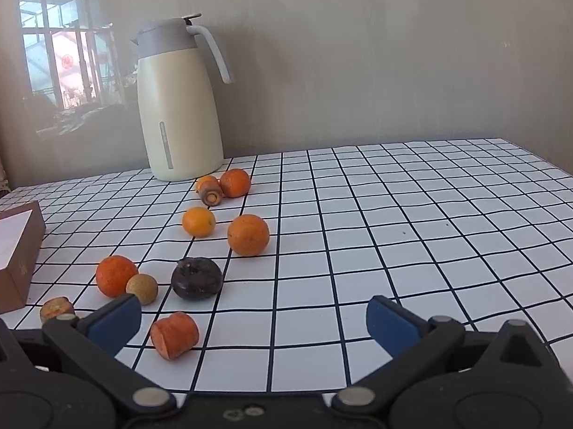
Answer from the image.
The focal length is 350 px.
1. Suppose a leash fixed at the camera lets a toy go as far as the cream thermos jug at most. Could the toy get to the dark round fruit seen at (197, 278)?
Yes
2. Would the dark round fruit seen at (197, 278) need a longer hook than the cream thermos jug to pull it in to the camera?
No
3. The cream thermos jug never gets reached by a sideways scan starting at the image centre if the scan goes which way, right or left?
Right
4. If the dark round fruit seen at (197, 278) were knocked straight sideways toward the closer of the photo's left and right edges, which edge would it head for, left or right?
Left
